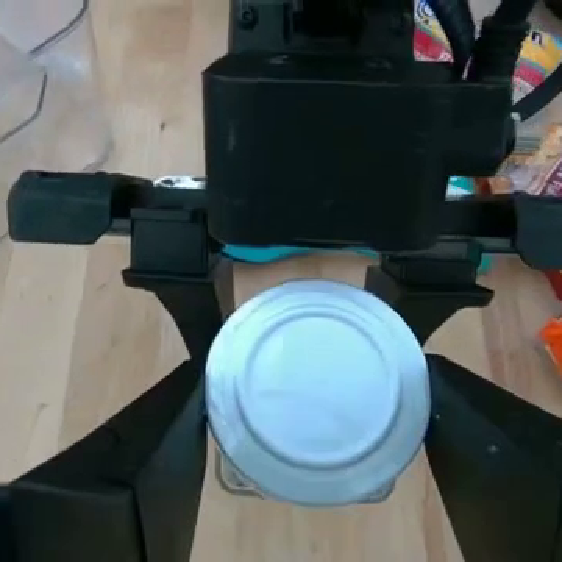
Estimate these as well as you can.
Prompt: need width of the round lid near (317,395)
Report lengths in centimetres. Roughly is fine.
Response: About 4 centimetres.

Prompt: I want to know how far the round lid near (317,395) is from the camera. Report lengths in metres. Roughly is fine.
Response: 0.09 metres or so.

